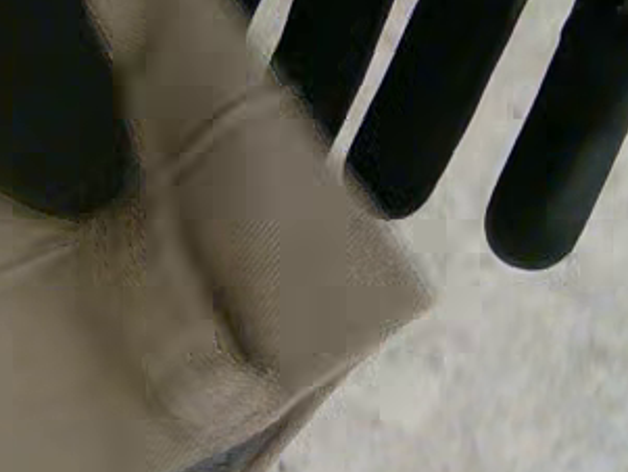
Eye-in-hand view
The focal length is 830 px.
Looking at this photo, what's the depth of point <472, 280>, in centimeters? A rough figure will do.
about 51 cm
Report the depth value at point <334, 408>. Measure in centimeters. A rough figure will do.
about 52 cm
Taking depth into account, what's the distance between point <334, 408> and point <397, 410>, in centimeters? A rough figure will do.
about 4 cm
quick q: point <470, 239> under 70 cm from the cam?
yep
